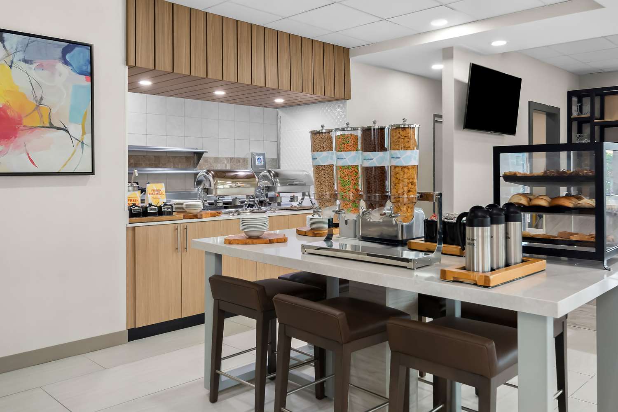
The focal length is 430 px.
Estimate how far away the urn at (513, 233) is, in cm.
205.6
